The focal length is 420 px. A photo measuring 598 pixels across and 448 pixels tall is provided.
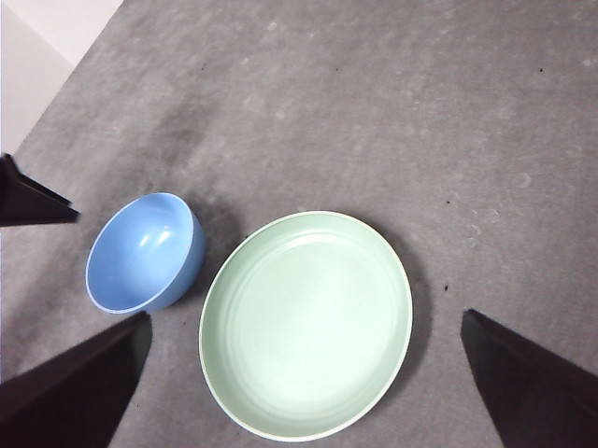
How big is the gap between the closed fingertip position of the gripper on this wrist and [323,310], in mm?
266

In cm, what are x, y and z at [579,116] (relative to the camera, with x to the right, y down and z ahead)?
(24.5, -9.6, 37.9)

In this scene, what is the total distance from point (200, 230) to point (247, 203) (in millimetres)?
65

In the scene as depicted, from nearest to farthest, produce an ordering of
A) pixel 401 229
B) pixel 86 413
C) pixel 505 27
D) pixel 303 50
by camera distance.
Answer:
pixel 86 413 < pixel 401 229 < pixel 505 27 < pixel 303 50

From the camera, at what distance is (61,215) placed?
371mm

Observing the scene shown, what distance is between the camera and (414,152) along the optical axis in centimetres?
42.8

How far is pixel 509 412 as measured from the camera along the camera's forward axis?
0.098 metres

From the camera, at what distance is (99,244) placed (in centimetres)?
46.2

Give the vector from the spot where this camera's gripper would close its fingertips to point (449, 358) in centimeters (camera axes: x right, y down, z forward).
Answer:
(11.1, 7.6, 20.6)

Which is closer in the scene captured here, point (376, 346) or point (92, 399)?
point (92, 399)

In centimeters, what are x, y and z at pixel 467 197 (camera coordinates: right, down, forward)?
(14.6, -2.3, 38.4)

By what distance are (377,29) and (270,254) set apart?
324mm

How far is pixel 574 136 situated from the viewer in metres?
0.372

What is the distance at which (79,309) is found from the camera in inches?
19.97

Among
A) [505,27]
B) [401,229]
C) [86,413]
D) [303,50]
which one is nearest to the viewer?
[86,413]

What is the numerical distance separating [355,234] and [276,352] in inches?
5.08

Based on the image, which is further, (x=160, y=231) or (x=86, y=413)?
(x=160, y=231)

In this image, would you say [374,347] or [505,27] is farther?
[505,27]

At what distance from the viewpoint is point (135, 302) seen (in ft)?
1.432

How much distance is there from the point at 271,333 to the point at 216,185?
0.211 metres

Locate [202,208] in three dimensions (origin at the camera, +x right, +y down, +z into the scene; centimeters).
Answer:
(-12.5, -1.7, 50.7)

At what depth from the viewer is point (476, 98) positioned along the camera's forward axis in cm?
42.9

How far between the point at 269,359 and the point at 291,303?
5.3 centimetres

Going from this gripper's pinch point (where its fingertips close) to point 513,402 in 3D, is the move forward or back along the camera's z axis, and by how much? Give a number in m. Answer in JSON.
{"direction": "back", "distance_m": 0.026}

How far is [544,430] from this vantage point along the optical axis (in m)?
0.087

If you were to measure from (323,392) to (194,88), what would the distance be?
47.3 centimetres

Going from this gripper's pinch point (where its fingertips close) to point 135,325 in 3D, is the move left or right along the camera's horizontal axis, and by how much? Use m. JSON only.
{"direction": "left", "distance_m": 0.047}
